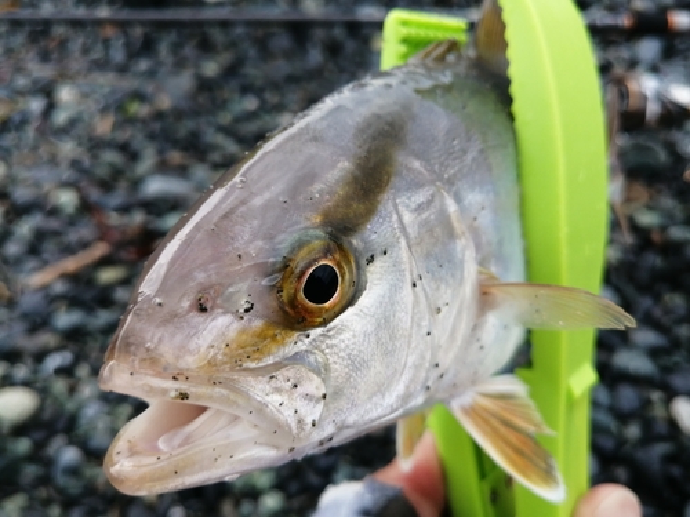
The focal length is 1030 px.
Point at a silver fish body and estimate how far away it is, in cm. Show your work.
Pixel: (324, 283)
Endpoints: (113, 481), (507, 117)
Size in the image = sqrt((507 - 113)^2 + (481 - 117)^2) = 536 px
Actual size: about 13.0 cm
Distance from the camera = focal length * actual size / size in the image = 1030 * 13.0 / 536 = 25.0 cm
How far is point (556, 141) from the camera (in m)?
0.292
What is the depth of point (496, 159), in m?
0.298
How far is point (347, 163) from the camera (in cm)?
26.0
